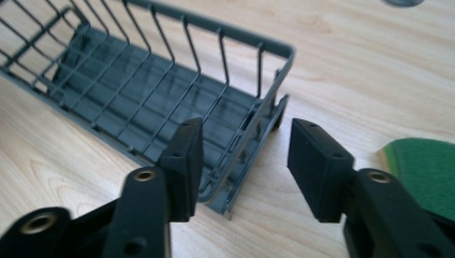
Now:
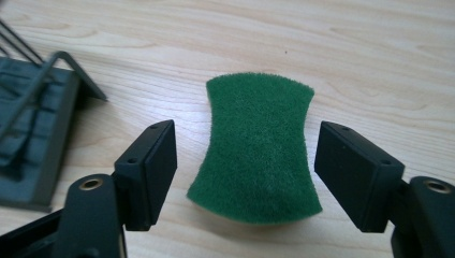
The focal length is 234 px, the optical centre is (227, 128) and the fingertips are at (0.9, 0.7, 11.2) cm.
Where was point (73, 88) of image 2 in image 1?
[274, 121]
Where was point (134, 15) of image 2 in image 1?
[302, 45]
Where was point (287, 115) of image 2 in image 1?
out of view
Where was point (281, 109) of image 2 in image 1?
out of view
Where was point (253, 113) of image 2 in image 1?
[450, 187]
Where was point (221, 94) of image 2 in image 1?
[414, 158]
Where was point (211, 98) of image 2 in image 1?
[401, 158]
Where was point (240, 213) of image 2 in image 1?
out of view
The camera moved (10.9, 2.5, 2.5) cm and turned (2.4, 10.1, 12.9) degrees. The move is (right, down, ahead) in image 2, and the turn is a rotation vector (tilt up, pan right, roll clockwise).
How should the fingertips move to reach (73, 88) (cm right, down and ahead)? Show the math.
In image 1: (274, 121)
Lens distortion: small
Without the rotation = (274, 121) rotated by (-2.4, -10.1, -12.9) degrees = (231, 125)
Disparity in x = 231 - 73 = 158 px
Pixels from centre = 231 - 227 = 4 px
Depth = (focal length * move right - pixels from centre * move ahead) / disparity = (234 * 10.9 - 4 * 2.5) / 158 = (2550.6 - 10) / 158 = 2540.6 / 158 = 16.1 cm
Right of the camera = (x - centre x) * depth / focal length = (73 - 227) * 16.1 / 234 = -10.6 cm
Down from the camera = (y - centre y) * depth / focal length = (88 - 128) * 16.1 / 234 = -2.8 cm
Offset = (right, down, depth) - fingertips = (-10.6, -2.8, 16.1) - (0.9, 0.7, 11.2) = (-11.5, -3.5, 4.9) cm
Between the fingers? no
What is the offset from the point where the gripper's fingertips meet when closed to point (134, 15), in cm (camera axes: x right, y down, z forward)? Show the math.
In image 1: (302, 45)
Lens distortion: small
Without the rotation = (302, 45) rotated by (-2.4, -10.1, -12.9) degrees = (240, 49)
Disparity in x = 240 - 134 = 106 px
Pixels from centre = 240 - 227 = 13 px
Depth = (focal length * move right - pixels from centre * move ahead) / disparity = (234 * 10.9 - 13 * 2.5) / 106 = (2550.6 - 32.5) / 106 = 2518.1 / 106 = 23.8 cm
Right of the camera = (x - centre x) * depth / focal length = (134 - 227) * 23.8 / 234 = -9.5 cm
Down from the camera = (y - centre y) * depth / focal length = (15 - 128) * 23.8 / 234 = -11.5 cm
Offset = (right, down, depth) - fingertips = (-9.5, -11.5, 23.8) - (0.9, 0.7, 11.2) = (-10.4, -12.2, 12.6) cm
Between the fingers? no
